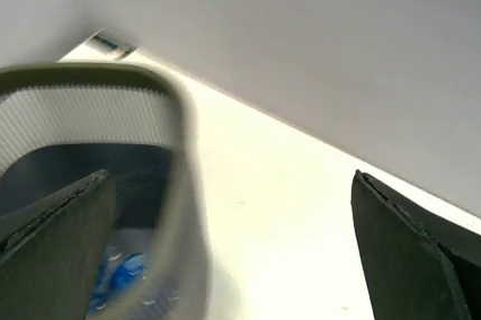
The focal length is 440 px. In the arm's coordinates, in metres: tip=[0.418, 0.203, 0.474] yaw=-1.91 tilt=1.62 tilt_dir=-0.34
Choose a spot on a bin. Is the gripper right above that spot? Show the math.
Bin: at (49, 77)
Going straight down, the gripper lands: below the picture
Error right in the picture ~ -0.206 m
Error up in the picture ~ 0.240 m
Picture right, in the arm's axes = (cos(yaw), sin(yaw)) = (cos(-1.91), sin(-1.91)) = (-0.333, -0.943)
Picture up, in the arm's axes = (-sin(yaw), cos(yaw)) = (0.943, -0.333)
Move = error right * picture right + error up * picture up = -0.206 * (-0.333, -0.943) + 0.240 * (0.943, -0.333) = (0.295, 0.114) m
Target = tip + move = (0.418, 0.203) + (0.295, 0.114) = (0.713, 0.317) m
Length of the move = sqrt(0.295**2 + 0.114**2) = 0.316 m
Lined up (within 0.02 m)? 0.316 >= 0.02, so no
